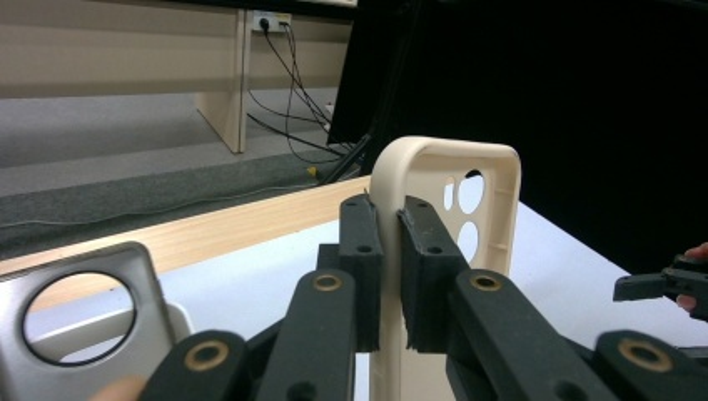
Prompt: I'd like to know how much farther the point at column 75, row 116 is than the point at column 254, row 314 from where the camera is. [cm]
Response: 145.1

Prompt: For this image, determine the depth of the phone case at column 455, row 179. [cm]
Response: 16.5

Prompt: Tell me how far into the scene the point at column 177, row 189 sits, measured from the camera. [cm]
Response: 150.1

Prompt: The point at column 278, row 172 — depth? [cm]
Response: 174.7

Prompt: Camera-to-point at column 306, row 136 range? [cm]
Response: 209.2

